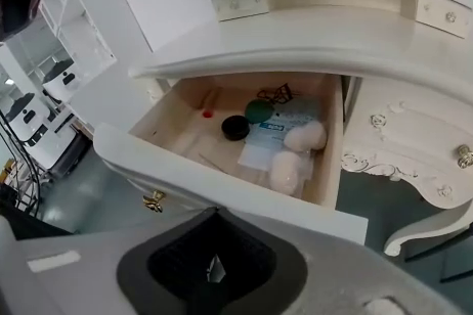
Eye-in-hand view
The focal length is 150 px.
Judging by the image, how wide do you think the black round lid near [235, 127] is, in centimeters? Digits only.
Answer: 5.0
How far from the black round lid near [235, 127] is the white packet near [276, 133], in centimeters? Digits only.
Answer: 7.3
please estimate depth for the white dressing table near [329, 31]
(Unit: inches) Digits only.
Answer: 6.5
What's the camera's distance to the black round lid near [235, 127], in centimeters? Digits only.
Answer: 27.7
